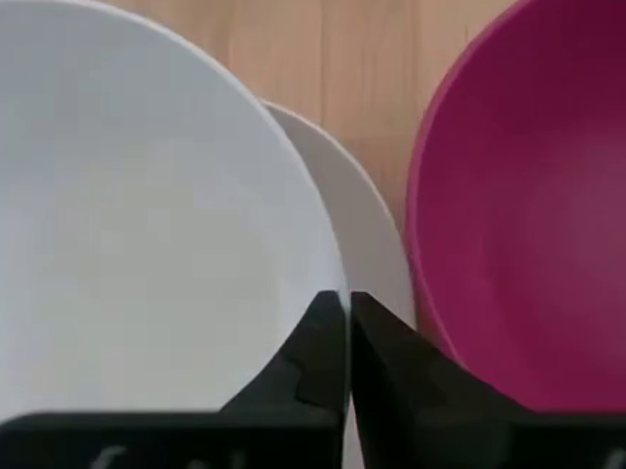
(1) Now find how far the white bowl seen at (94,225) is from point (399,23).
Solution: The distance is about 0.164 meters.
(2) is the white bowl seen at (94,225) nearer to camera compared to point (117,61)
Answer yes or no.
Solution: no
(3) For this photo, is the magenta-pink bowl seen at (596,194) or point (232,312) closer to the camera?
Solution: point (232,312)
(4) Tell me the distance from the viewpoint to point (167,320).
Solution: It's about 0.135 meters away.
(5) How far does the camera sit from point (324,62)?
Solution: Close to 0.221 meters.
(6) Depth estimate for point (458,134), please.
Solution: The depth is 0.148 meters.
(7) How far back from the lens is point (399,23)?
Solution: That's 0.217 meters.
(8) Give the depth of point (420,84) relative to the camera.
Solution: 0.210 meters.
